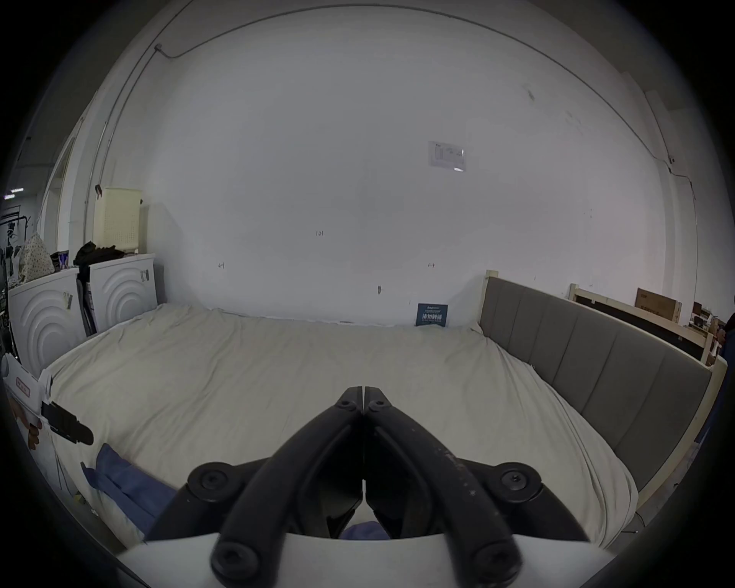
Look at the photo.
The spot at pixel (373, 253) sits 44.6 inches from the camera.
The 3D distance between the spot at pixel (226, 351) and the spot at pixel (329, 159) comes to 41.3 inches.
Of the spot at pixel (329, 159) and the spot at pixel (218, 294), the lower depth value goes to the spot at pixel (329, 159).
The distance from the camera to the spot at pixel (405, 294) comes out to 46.3 inches.
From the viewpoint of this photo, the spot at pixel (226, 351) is 26.3 inches away.
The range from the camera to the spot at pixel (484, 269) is 45.0 inches.
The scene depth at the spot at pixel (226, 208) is 42.1 inches.
